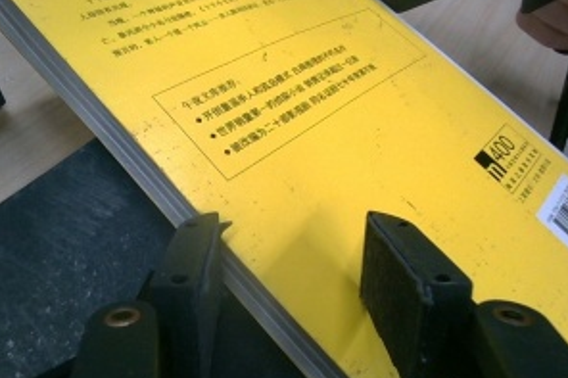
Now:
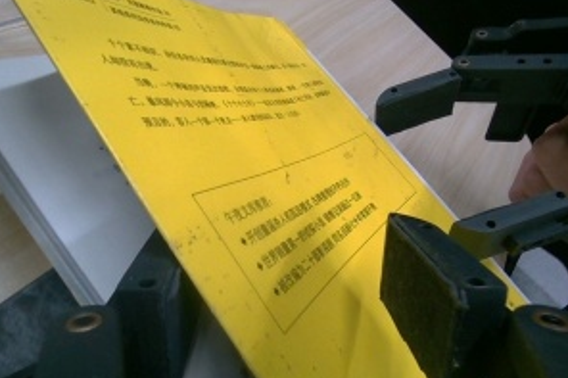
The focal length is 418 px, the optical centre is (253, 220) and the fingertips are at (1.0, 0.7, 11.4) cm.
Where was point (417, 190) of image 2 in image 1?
[427, 54]
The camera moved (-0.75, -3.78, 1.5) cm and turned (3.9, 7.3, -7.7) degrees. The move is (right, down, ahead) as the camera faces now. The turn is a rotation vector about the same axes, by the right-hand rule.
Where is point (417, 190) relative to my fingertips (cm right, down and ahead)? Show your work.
Same point in image 1: (427, 54)
Lens distortion: small
With the camera's turn undone = (427, 54) rotated by (-3.9, -7.3, 7.7) degrees = (382, 112)
Parallax in y = 112 − 190 = -78 px
Pixels from centre = 112 − 220 = -108 px
Depth = (focal length × move down − pixels from centre × move ahead) ÷ parallax = (418 × (-3.78) − (-108) × 1.5) ÷ (-78) = (-1580.04 − (-162)) ÷ (-78) = -1418.04 ÷ (-78) = 18.2 cm
Right of the camera = (x − centre x) × depth ÷ focal length = (417 − 253) × 18.2 ÷ 418 = 7.1 cm
Down from the camera = (y − centre y) × depth ÷ focal length = (190 − 220) × 18.2 ÷ 418 = -1.3 cm
From the fingertips = (right, down, depth) − fingertips = (7.1, -1.3, 18.2) − (1.0, 0.7, 11.4) = (6.1, -2.0, 6.8) cm
Would the fingertips close on that exact spot? no
